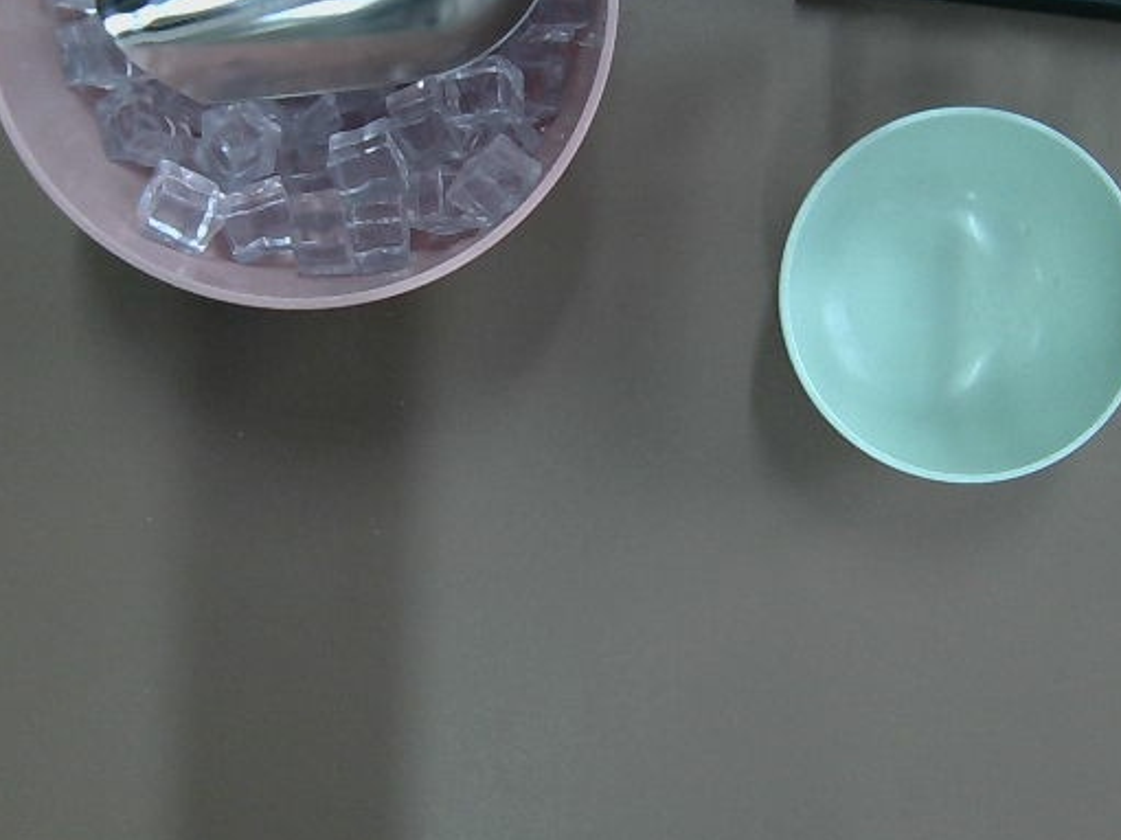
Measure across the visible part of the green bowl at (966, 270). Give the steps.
True span ≈ 13.6 cm
Edges: (965, 108), (965, 481)
Apparent span = 481 - 108 = 373 px
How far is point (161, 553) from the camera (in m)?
0.404
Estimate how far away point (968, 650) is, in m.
0.417
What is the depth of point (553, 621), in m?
0.410
